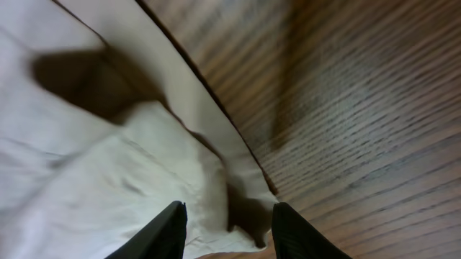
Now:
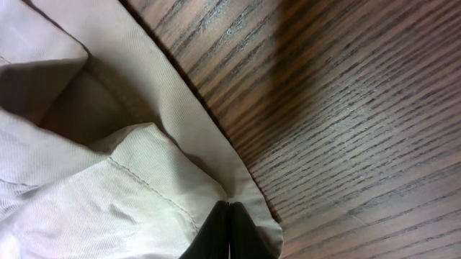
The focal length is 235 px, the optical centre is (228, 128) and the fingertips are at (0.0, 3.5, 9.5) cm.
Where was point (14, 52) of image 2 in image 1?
[42, 42]
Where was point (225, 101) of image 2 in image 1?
[237, 83]
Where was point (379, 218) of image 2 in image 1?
[376, 191]
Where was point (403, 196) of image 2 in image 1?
[398, 169]
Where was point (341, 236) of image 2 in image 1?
[342, 209]
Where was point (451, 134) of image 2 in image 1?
[442, 111]
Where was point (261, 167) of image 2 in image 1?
[269, 144]
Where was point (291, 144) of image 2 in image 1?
[297, 123]
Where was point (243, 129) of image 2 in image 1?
[253, 109]
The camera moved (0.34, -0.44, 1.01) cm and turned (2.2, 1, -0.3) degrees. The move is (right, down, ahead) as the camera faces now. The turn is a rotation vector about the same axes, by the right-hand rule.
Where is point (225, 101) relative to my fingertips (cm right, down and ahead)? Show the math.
Same point in image 1: (237, 83)
Lens distortion: small
Without the rotation = (237, 83) rotated by (-2.2, -1, 0.3) degrees = (233, 92)
Shift in y = 92 − 101 = -9 px, too small to triangulate
Depth ≈ 8.3 cm
Right of the camera = (x − centre x) × depth ÷ focal length = (225 − 228) × 8.3 ÷ 235 = -0.1 cm
Down from the camera = (y − centre y) × depth ÷ focal length = (101 − 128) × 8.3 ÷ 235 = -1.0 cm
From the fingertips = (right, down, depth) − fingertips = (-0.1, -1.0, 8.3) − (0.0, 3.5, 9.5) = (-0.1, -4.5, -1.2) cm
Would the fingertips close on that exact spot? no
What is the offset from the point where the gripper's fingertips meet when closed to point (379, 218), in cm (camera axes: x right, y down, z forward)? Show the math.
Same point in image 1: (376, 191)
Lens distortion: small
Without the rotation = (376, 191) rotated by (-2.2, -1, 0.3) degrees = (372, 201)
Shift in y = 201 − 218 = -17 px
Pixels from centre = 201 − 128 = 73 px
Depth = (focal length × move down − pixels from centre × move ahead) ÷ shift = (235 × (-0.44) − 73 × 1.01) ÷ (-17) = (-103.4 − 73.73) ÷ (-17) = -177.13 ÷ (-17) = 10.4 cm
Right of the camera = (x − centre x) × depth ÷ focal length = (379 − 228) × 10.4 ÷ 235 = 6.7 cm
Down from the camera = (y − centre y) × depth ÷ focal length = (218 − 128) × 10.4 ÷ 235 = 4.0 cm
From the fingertips = (right, down, depth) − fingertips = (6.7, 4.0, 10.4) − (0.0, 3.5, 9.5) = (6.7, 0.5, 0.9) cm
Would the fingertips close on that exact spot? no
